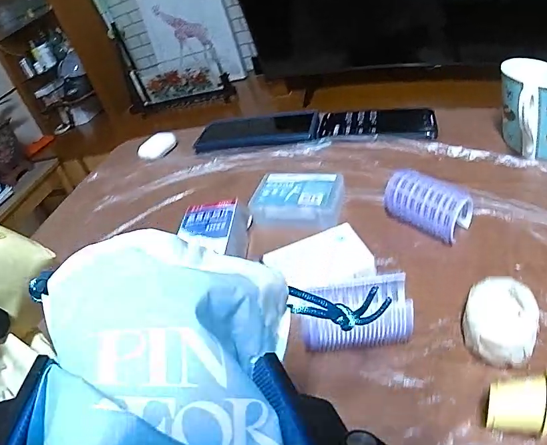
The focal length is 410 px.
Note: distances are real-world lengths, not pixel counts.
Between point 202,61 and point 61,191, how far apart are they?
91.7 cm

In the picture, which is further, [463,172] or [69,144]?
[69,144]

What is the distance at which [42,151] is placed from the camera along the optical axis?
1.86m

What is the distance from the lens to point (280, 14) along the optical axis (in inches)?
50.01

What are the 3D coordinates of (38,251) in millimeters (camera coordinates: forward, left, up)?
(202, 130, -15)

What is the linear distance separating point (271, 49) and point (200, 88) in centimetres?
38.0

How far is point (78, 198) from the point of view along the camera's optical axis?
53.1 cm

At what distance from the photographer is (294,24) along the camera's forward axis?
4.221 feet

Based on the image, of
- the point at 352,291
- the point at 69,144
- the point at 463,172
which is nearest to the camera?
the point at 352,291

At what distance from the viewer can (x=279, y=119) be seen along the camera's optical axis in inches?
20.75

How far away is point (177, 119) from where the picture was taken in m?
1.57

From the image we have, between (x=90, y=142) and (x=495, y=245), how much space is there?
70.56 inches

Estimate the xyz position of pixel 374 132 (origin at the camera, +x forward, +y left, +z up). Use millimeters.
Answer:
(457, -119, 102)

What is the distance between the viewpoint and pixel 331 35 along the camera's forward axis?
1285 millimetres

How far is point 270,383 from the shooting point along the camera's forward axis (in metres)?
0.10

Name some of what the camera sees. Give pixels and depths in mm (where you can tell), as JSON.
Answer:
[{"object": "light blue drawstring bag", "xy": [172, 418], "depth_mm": 79}, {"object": "white mouse", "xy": [157, 145], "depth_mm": 565}, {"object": "yellow cap", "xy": [519, 405]}, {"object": "clear box", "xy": [299, 198]}, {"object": "mug", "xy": [536, 107]}]

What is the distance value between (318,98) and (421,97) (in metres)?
0.36

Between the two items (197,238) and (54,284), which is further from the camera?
(197,238)
